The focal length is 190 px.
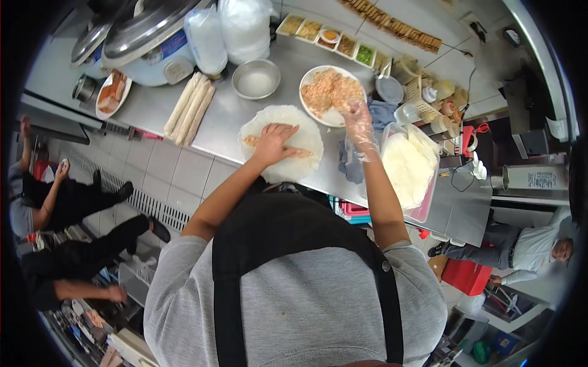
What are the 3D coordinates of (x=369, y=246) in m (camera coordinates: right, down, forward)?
(0.101, 0.089, 0.241)

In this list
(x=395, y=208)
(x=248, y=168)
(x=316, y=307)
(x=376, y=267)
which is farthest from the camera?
(x=248, y=168)

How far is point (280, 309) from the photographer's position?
0.488 feet

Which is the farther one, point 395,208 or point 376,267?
point 395,208

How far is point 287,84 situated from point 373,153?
392 mm

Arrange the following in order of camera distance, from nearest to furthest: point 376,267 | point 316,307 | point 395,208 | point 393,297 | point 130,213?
point 316,307, point 393,297, point 376,267, point 395,208, point 130,213

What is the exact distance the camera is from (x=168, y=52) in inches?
13.36

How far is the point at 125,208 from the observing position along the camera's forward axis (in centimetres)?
112.4

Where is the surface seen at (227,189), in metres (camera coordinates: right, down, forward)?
(-0.150, 0.013, 0.383)

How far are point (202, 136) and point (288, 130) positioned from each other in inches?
11.22

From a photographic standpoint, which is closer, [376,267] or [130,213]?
[376,267]

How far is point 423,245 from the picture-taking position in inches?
59.91

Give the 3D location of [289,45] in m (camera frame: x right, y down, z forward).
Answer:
(-0.033, -0.532, 0.583)

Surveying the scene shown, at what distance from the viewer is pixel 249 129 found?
56.1 centimetres

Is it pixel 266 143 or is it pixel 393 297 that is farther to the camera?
pixel 266 143

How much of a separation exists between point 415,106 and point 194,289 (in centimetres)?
78.4

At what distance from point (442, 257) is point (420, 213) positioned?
5.704 ft

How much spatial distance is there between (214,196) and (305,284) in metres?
0.279

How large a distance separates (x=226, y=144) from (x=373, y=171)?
0.427 meters

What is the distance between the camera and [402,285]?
190 mm

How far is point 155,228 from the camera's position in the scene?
1184 mm

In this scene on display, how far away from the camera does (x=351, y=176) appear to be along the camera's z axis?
0.599 meters

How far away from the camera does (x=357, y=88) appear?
532 mm
